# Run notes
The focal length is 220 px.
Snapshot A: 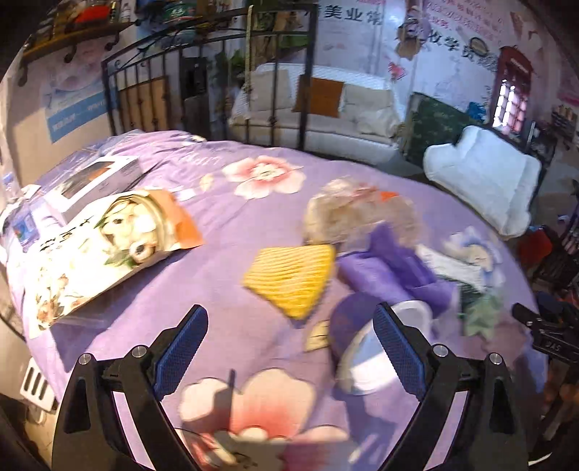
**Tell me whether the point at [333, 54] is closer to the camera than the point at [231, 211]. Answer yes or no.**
no

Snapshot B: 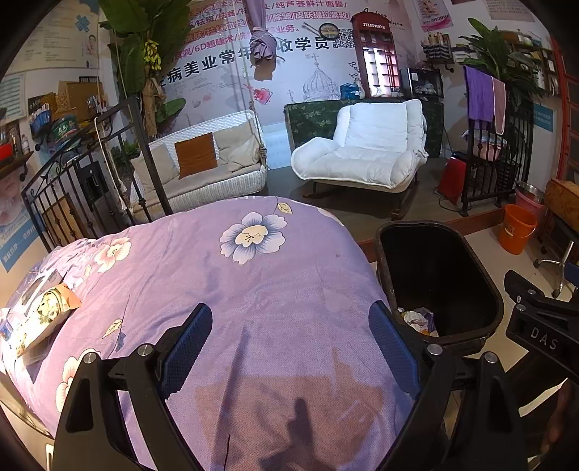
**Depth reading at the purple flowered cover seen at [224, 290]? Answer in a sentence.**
Along the camera's viewing axis, the purple flowered cover seen at [224, 290] is 33.2 centimeters out.

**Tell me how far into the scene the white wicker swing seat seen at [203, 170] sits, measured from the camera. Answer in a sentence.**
The white wicker swing seat seen at [203, 170] is at a depth of 171.3 centimeters.

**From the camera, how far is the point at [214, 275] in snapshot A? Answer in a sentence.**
The point at [214, 275] in snapshot A appears at a camera distance of 25.1 centimeters.

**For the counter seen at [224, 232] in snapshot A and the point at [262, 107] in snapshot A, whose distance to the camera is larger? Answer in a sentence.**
Between the point at [262, 107] in snapshot A and the counter seen at [224, 232] in snapshot A, the one that lies farther from the camera is the point at [262, 107] in snapshot A.

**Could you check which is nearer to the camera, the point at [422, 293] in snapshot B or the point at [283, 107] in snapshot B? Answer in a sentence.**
The point at [422, 293] in snapshot B and the point at [283, 107] in snapshot B differ in depth, and the closer of them is the point at [422, 293] in snapshot B.

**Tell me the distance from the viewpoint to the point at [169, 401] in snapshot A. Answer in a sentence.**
The distance from the camera to the point at [169, 401] in snapshot A is 13.9 centimeters.

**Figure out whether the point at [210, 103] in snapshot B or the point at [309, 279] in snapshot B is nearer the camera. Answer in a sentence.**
Of the point at [309, 279] in snapshot B and the point at [210, 103] in snapshot B, the shallower in depth is the point at [309, 279] in snapshot B.

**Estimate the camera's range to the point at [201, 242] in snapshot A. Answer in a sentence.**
The distance between the camera and the point at [201, 242] in snapshot A comes out to 29.2 centimeters.

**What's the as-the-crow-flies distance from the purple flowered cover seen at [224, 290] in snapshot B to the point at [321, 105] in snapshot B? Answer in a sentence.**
The estimated distance from the point at [321, 105] in snapshot B to the purple flowered cover seen at [224, 290] in snapshot B is 219.1 centimeters.

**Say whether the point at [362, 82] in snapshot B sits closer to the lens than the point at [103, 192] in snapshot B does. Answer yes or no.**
no

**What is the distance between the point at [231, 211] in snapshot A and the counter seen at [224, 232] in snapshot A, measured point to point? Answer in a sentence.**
A straight line from the point at [231, 211] in snapshot A to the counter seen at [224, 232] in snapshot A would be 5.0 centimeters long.

